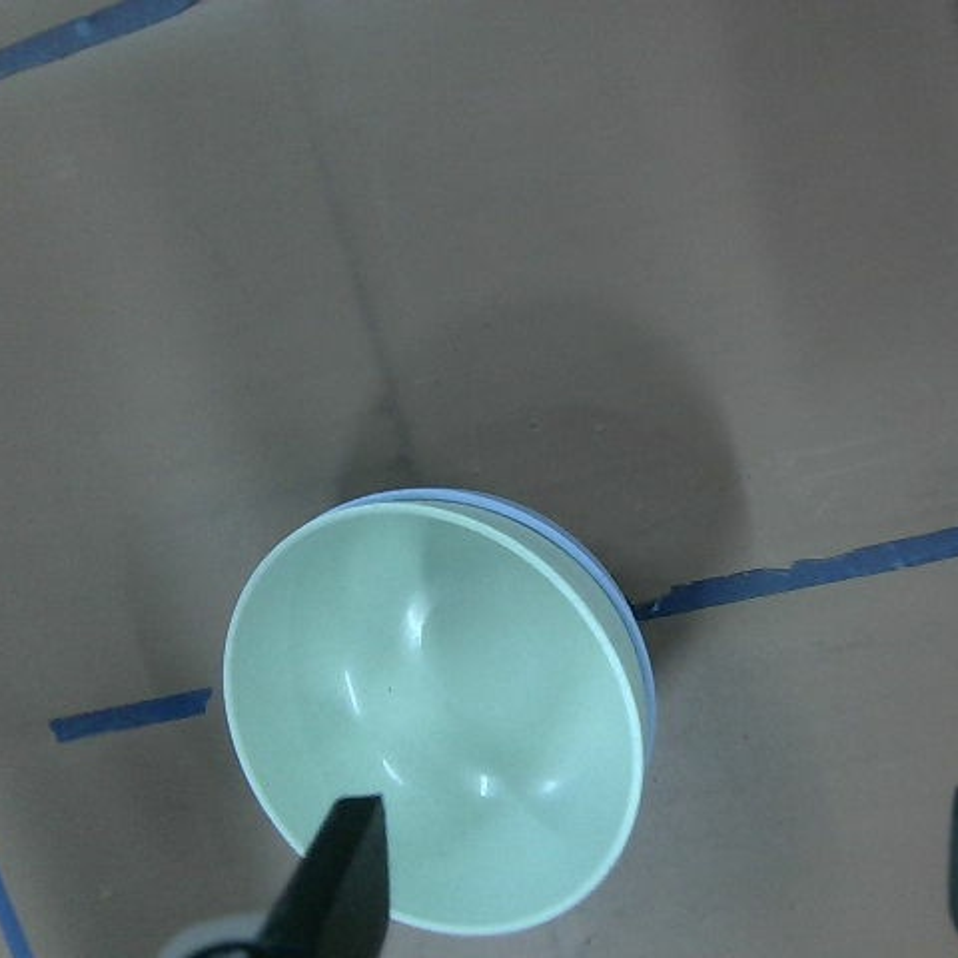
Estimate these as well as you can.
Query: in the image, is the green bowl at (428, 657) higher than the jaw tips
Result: Yes.
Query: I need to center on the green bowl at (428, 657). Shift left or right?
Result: Should be left.
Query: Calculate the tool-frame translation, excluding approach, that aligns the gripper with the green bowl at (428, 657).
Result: It's 2.9 in to the left and 1.0 in down.
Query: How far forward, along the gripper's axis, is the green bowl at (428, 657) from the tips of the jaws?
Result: About 6.8 in.
